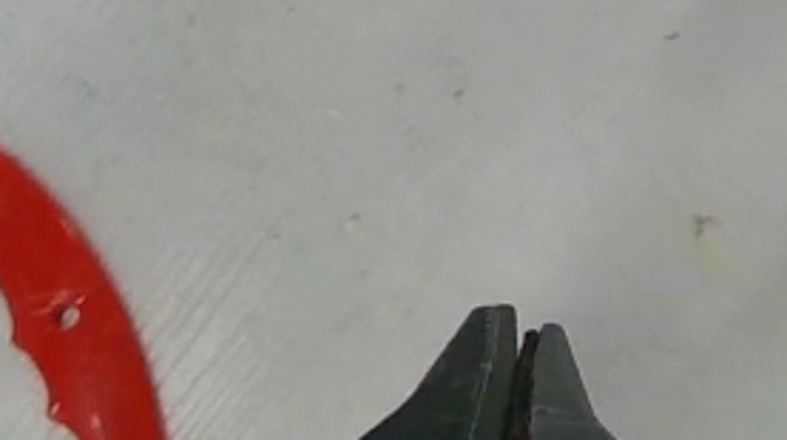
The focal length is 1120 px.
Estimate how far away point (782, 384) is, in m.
0.343
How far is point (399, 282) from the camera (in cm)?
32.7
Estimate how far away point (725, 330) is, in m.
0.343
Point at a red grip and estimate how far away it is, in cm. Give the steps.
Pixel: (69, 322)
Edges: (17, 345), (117, 295)
Size in pixels = √((117 − 17)² + (345 − 295)²) = 112 px
Physical size ≈ 2.9 cm
Depth = focal length × physical size / size in pixels = 1120 × 2.9 / 112 = 29.0 cm
